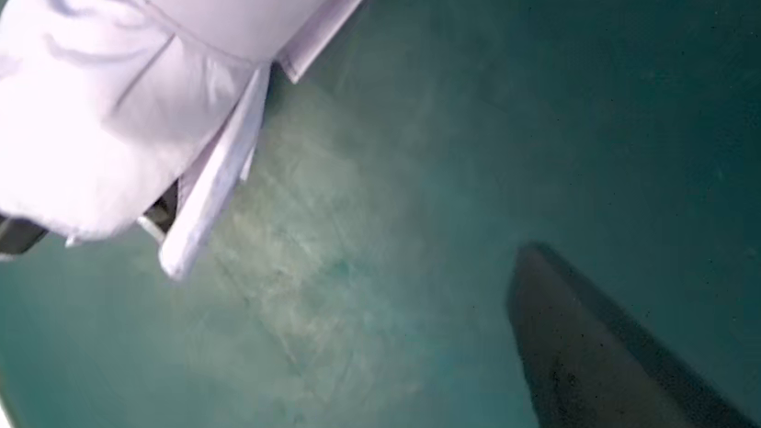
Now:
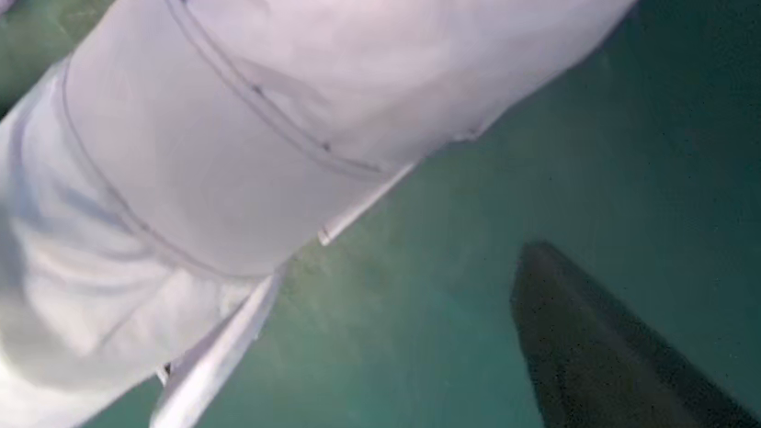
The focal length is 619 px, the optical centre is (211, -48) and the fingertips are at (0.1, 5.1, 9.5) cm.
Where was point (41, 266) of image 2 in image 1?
[68, 52]
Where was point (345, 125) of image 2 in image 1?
out of view
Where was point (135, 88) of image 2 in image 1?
out of view
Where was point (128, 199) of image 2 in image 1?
out of view
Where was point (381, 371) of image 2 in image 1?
[364, 233]
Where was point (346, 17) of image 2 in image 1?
out of view
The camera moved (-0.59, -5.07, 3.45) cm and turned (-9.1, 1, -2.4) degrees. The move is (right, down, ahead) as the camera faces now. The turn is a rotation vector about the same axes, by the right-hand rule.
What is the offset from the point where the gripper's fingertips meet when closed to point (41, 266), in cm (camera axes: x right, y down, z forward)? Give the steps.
Match in image 1: (68, 52)
Lens distortion: small
With the camera's turn undone = (68, 52) rotated by (9.1, -1, 2.4) degrees = (56, -53)
Shift in y = -53 − 266 = -319 px
Pixels from centre = -53 − (-48) = -5 px
Depth = (focal length × move down − pixels from centre × move ahead) ÷ shift = (619 × (-5.07) − (-5) × 3.45) ÷ (-319) = (-3138.33 − (-17.25)) ÷ (-319) = -3121.08 ÷ (-319) = 9.8 cm
Right of the camera ≈ -2.7 cm
Down from the camera ≈ 4.7 cm
Offset = (right, down, depth) − fingertips = (-2.7, 4.7, 9.8) − (0.1, 5.1, 9.5) = (-2.8, -0.4, 0.3) cm
Would the fingertips close on that exact spot? maybe
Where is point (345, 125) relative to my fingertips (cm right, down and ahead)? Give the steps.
Match in image 1: out of view, so can't triangulate
Depth by eye ≈ 9.0 cm
Right of the camera ≈ 1.9 cm
Down from the camera ≈ 2.3 cm
Offset = (right, down, depth) − fingertips = (1.9, 2.3, 9.0) − (0.1, 5.1, 9.5) = (1.8, -2.8, -0.5) cm
Would the fingertips close on that exact spot? no
